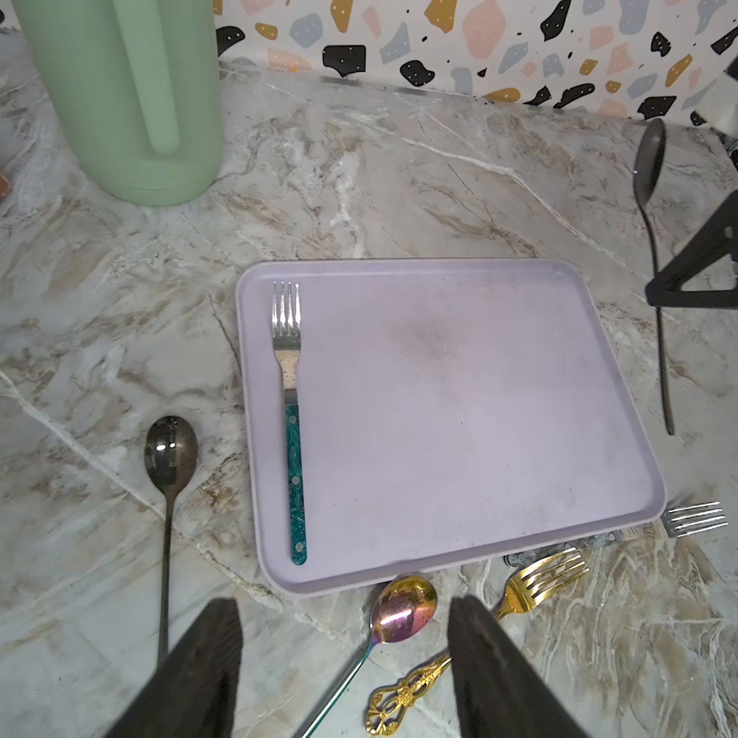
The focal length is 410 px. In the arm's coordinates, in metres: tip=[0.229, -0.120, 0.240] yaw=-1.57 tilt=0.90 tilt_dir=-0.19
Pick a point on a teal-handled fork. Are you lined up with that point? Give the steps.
Teal-handled fork: at (284, 316)
Where the gripper would land if lowered vertically: (278, 587)
Gap right in the picture: about -0.007 m
Gap up in the picture: about 0.205 m
Picture right, in the arm's axes = (cos(yaw), sin(yaw)) = (cos(-1.57), sin(-1.57)) = (0.001, -1.000)
Picture up, in the arm's axes = (-sin(yaw), cos(yaw)) = (1.000, 0.001)
Move = gap right * picture right + gap up * picture up = -0.007 * (0.001, -1.000) + 0.205 * (1.000, 0.001) = (0.205, 0.007) m
New position = tip + move = (0.229, -0.120) + (0.205, 0.007) = (0.434, -0.113) m
Distance to move = sqrt(0.205^2 + 0.007^2) = 0.205 m
Lined up (within 0.02 m)? 0.205 >= 0.02, so no
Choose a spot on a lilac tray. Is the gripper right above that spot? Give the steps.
Lilac tray: at (476, 449)
Where the gripper would land if lowered vertically: (278, 587)
Gap right in the picture: about 0.170 m
Gap up in the picture: about 0.102 m
Picture right, in the arm's axes = (cos(yaw), sin(yaw)) = (cos(-1.57), sin(-1.57)) = (0.001, -1.000)
Picture up, in the arm's axes = (-sin(yaw), cos(yaw)) = (1.000, 0.001)
Move = gap right * picture right + gap up * picture up = 0.170 * (0.001, -1.000) + 0.102 * (1.000, 0.001) = (0.102, -0.170) m
New position = tip + move = (0.229, -0.120) + (0.102, -0.170) = (0.331, -0.290) m
Distance to move = sqrt(0.102^2 + (-0.170)^2) = 0.198 m
Lined up (within 0.02 m)? 0.198 >= 0.02, so no
